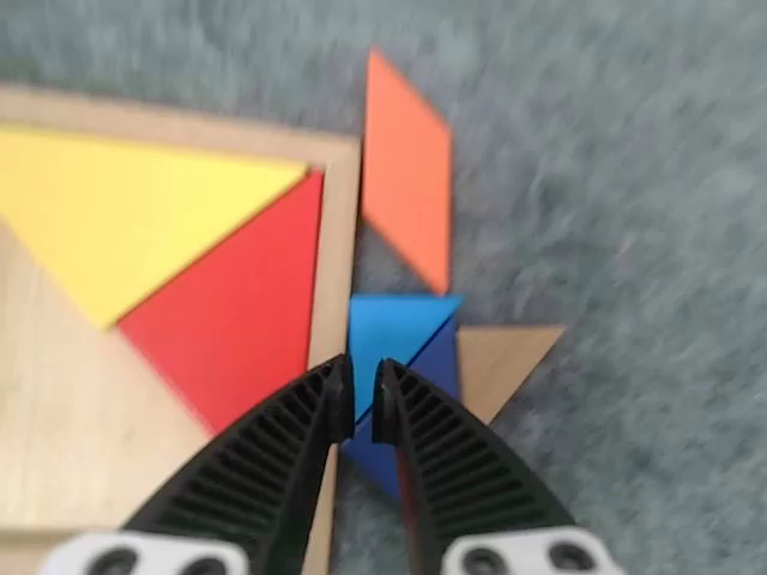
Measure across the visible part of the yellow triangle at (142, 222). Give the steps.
Physical size ≈ 4.5 cm
Edges: (132, 305), (153, 143)
Apparent size = √((153 - 132)² + (305 - 143)²) = 163 px
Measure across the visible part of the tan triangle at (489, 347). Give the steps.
Physical size ≈ 2.4 cm
Edges: (465, 327), (527, 378)
Apparent size = √((527 - 465)² + (378 - 327)²) = 80 px
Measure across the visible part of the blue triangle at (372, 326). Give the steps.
Physical size ≈ 2.3 cm
Edges: (350, 306), (410, 359)
Apparent size = √((410 - 350)² + (359 - 306)²) = 80 px
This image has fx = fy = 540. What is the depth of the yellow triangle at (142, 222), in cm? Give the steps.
Distance = focal length × physical size / apparent size = 540 × 4.5 / 163 = 14.9 cm
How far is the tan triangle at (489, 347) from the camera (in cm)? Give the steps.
Distance = focal length × physical size / apparent size = 540 × 2.4 / 80 = 16.2 cm
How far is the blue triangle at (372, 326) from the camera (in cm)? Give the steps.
Distance = focal length × physical size / apparent size = 540 × 2.3 / 80 = 15.5 cm
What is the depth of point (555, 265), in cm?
17.5
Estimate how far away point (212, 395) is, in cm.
14.3
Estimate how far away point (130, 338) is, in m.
0.141
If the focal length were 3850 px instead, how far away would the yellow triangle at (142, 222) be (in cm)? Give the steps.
Distance = focal length × physical size / apparent size = 3850 × 4.5 / 163 = 106.3 cm
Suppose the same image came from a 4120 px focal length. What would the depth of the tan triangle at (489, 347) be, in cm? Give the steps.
Distance = focal length × physical size / apparent size = 4120 × 2.4 / 80 = 123.6 cm
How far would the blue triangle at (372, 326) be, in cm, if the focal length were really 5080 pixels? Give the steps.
Distance = focal length × physical size / apparent size = 5080 × 2.3 / 80 = 146.1 cm
